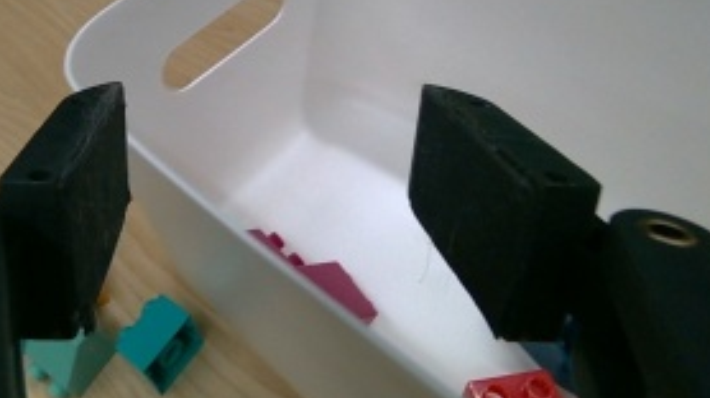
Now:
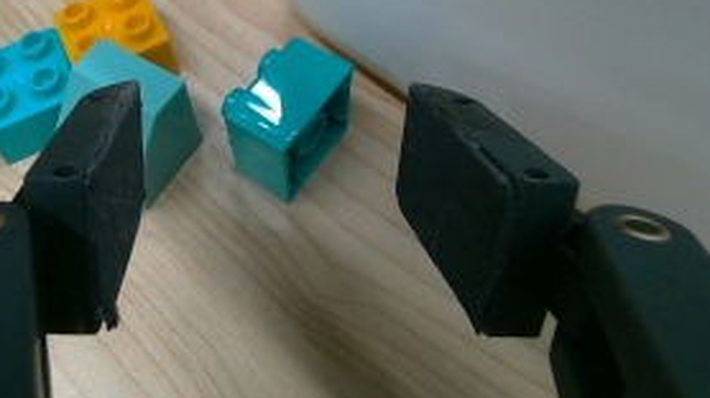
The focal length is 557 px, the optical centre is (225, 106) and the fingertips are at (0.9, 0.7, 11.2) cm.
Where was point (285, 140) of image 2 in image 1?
[149, 359]
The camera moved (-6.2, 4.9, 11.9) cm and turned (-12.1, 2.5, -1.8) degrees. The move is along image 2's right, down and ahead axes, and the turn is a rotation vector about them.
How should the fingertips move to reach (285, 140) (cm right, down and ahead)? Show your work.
In image 1: (149, 359)
Lens distortion: small
Without the rotation = (149, 359) rotated by (12.1, -2.5, 1.8) degrees = (124, 226)
Shift in x = 124 − 285 = -161 px
Pixels from centre = 124 − 225 = -101 px
Depth = (focal length × move right − pixels from centre × move ahead) / shift = (557 × (-6.2) − (-101) × 11.9) / (-161) = (-3453.4 − (-1201.9)) / (-161) = -2251.5 / (-161) = 14.0 cm
Right of the camera = (x − centre x) × depth / focal length = (285 − 225) × 14.0 / 557 = 1.5 cm
Down from the camera = (y − centre y) × depth / focal length = (140 − 106) × 14.0 / 557 = 0.9 cm
Offset = (right, down, depth) − fingertips = (1.5, 0.9, 14.0) − (0.9, 0.7, 11.2) = (0.6, 0.2, 2.8) cm
Would the fingertips close on that exact spot? no
